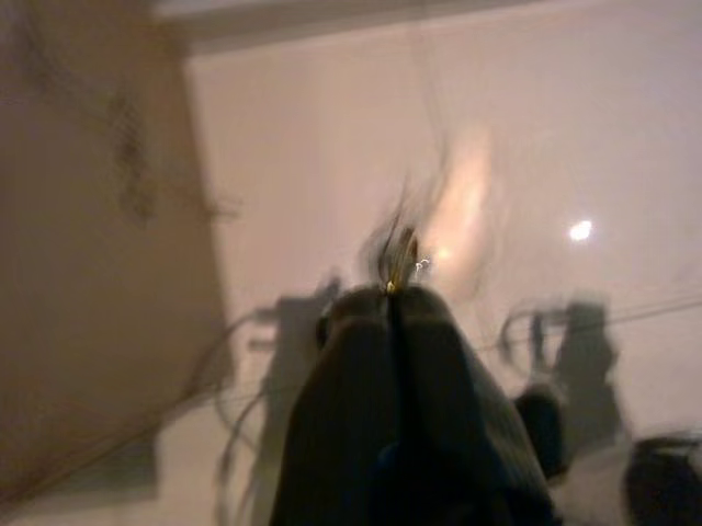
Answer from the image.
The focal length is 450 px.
What is the direct line distance between the point at [538, 300] and the point at [599, 359], in m? Format: JSON
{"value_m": 0.13}
How far is the point at [405, 41] away from the point at [224, 376], in m? Format: JSON
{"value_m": 0.56}
Find the distance between the point at [539, 406] and the camera. Report lengths in m. Format: JSON
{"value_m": 0.65}
If I'm looking through this camera, how far away is the point at [434, 82], in m? Format: JSON
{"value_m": 0.68}
Estimate the distance between the camera and the point at [224, 376]. Report lengths in m. Format: JSON
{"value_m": 0.60}
So how far is the point at [434, 82] from the point at [385, 332], in m? Format: JSON
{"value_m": 0.68}
What's the distance from my viewpoint to the point at [538, 300], in m? Format: JSON
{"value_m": 0.66}
How far back from the lens is the point at [385, 332], in m? Format: JSON
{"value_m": 0.07}
